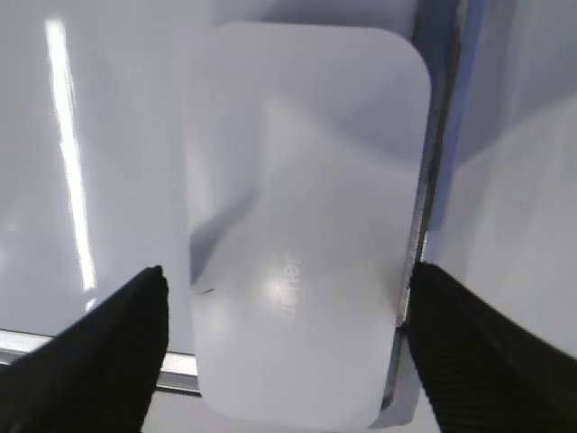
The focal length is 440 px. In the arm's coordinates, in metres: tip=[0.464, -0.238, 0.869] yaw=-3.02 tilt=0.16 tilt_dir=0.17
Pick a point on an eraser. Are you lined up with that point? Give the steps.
Eraser: at (306, 225)
Going straight down, the gripper lands at: (288, 282)
Offset right in the image ≈ 0.004 m
Offset up in the image ≈ 0.018 m
Image right, in the arm's axes = (cos(yaw), sin(yaw)) = (cos(-3.02), sin(-3.02)) = (-0.993, -0.121)
Image up, in the arm's axes = (-sin(yaw), cos(yaw)) = (0.121, -0.993)
Move = offset right × image right + offset up × image up = 0.004 × (-0.993, -0.121) + 0.018 × (0.121, -0.993) = (-0.002, -0.018) m
Goal = tip + move = (0.464, -0.238) + (-0.002, -0.018) = (0.462, -0.256) m
Length of the move = √((-0.002)² + (-0.018)²) = 0.018 m
Lined up (within 0.02 m)? 0.018 < 0.02, so yes
